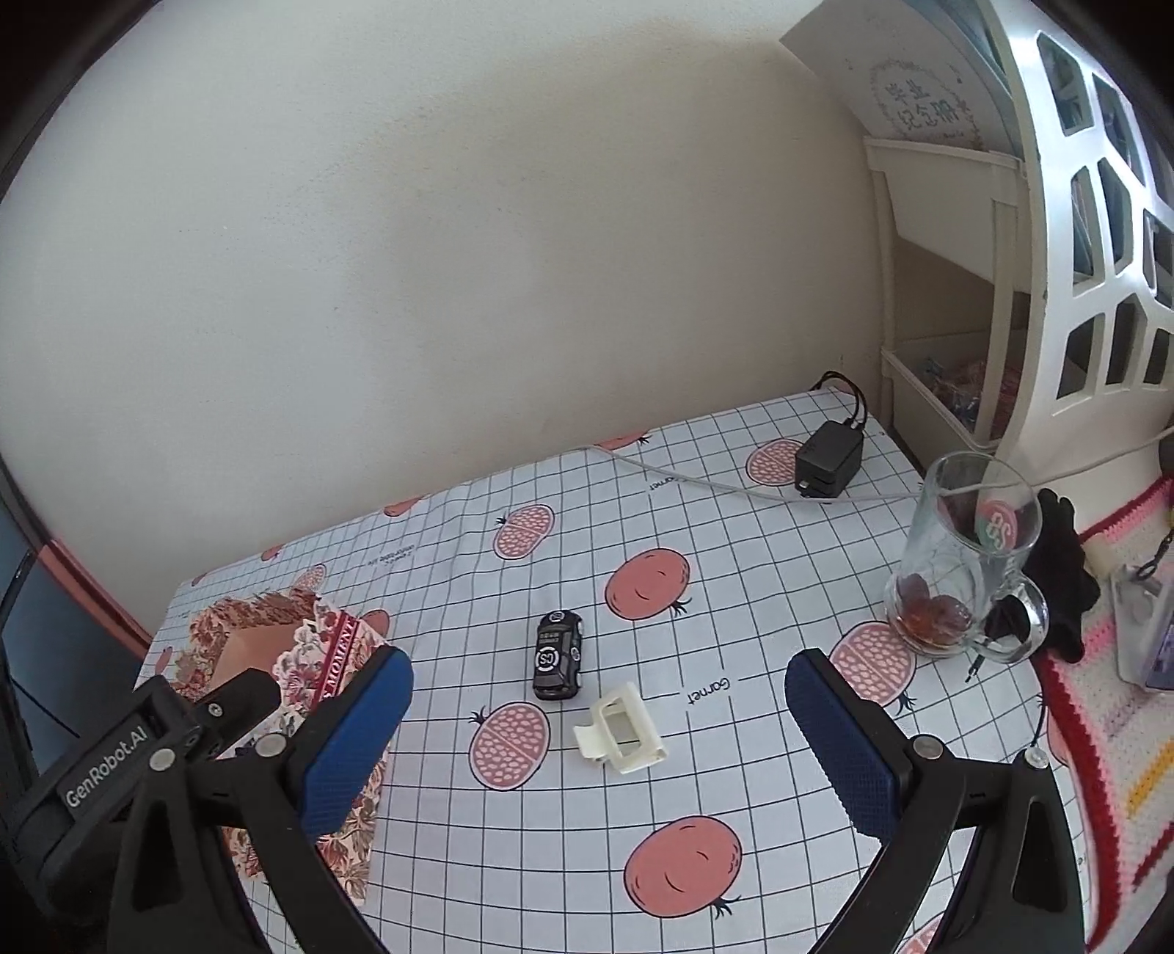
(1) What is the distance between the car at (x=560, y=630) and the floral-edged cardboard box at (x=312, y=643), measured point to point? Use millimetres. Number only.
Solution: 189
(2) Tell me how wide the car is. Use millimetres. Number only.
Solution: 33
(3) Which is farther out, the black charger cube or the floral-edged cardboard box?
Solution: black charger cube
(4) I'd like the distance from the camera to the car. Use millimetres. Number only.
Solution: 329
